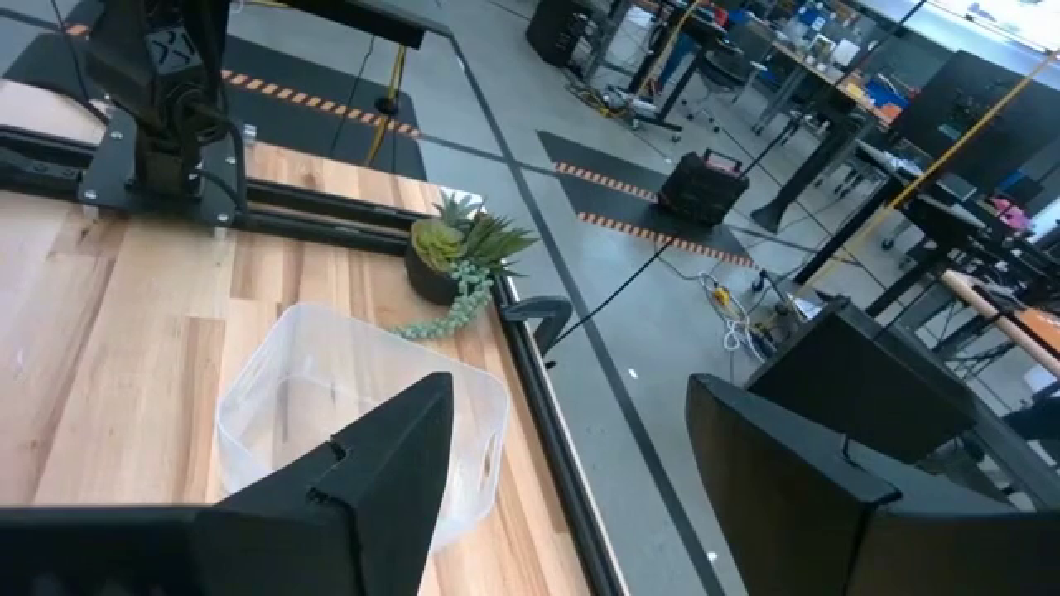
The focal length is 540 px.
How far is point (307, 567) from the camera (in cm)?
4.9
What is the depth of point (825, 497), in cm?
6.6
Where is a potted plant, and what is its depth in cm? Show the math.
Location: (461, 242)
Edges: (409, 247), (487, 298)
Size in the image = √((487 - 409)² + (298 - 247)²) = 93 px
Real size ≈ 10.2 cm
Distance from the camera = focal length · real size / size in the image = 540 · 10.2 / 93 = 59.2 cm
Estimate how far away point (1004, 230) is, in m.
2.27
